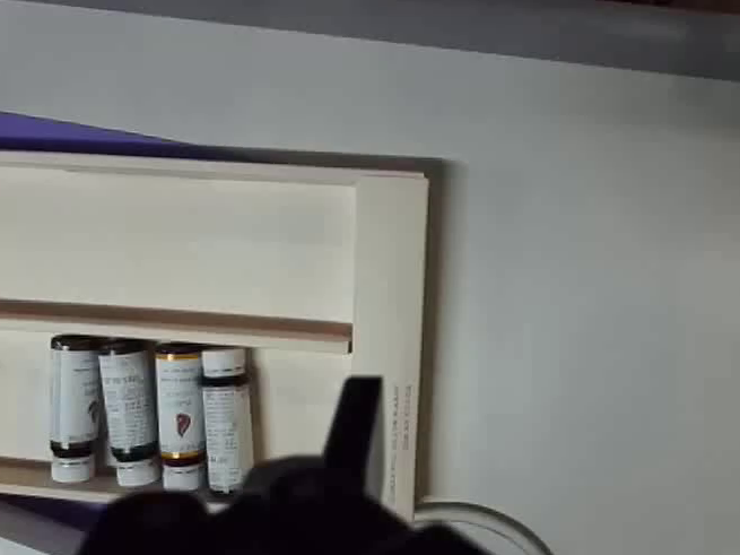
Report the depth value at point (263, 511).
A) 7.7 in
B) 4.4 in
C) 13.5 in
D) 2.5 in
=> B) 4.4 in
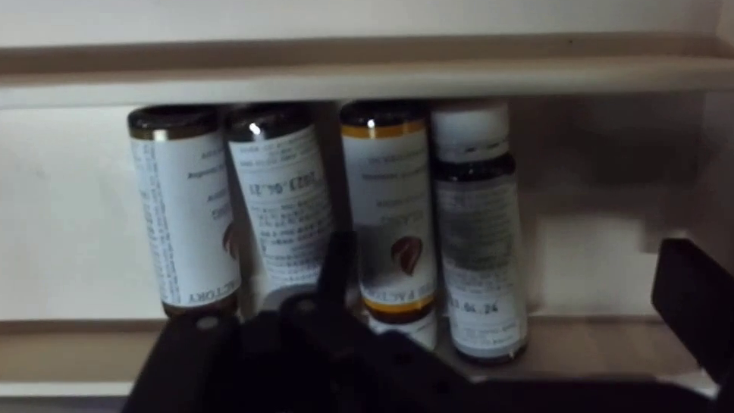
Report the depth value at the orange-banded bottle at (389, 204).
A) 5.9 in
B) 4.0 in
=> A) 5.9 in
